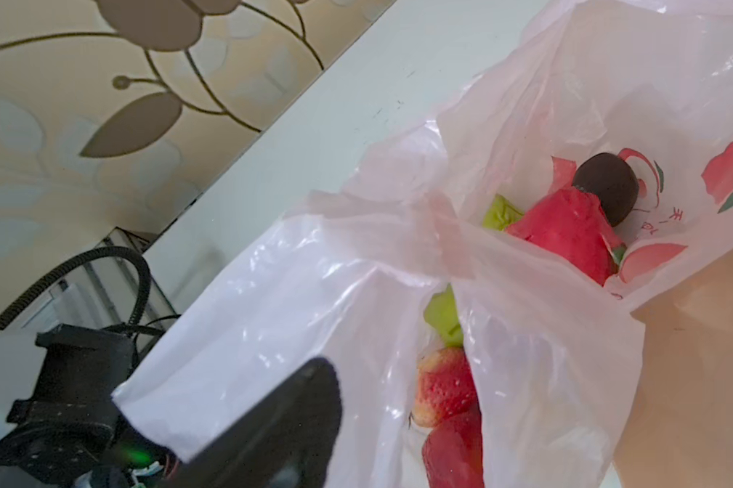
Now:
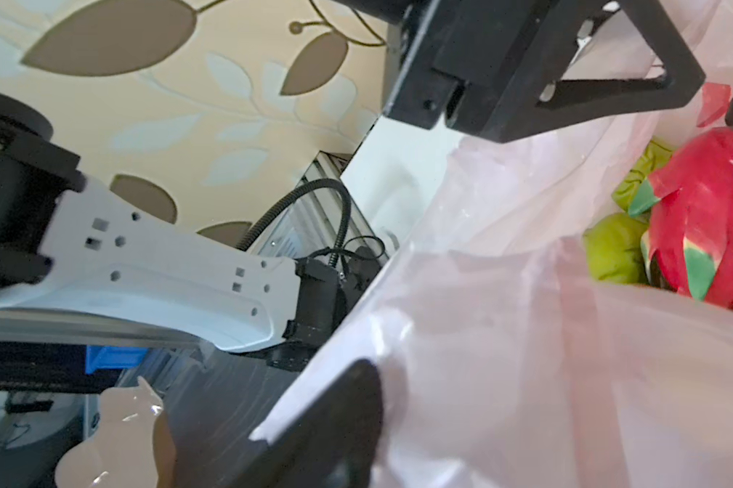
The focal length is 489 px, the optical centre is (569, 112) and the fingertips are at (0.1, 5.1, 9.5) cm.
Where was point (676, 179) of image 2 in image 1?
[529, 228]
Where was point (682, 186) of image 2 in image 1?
[533, 233]
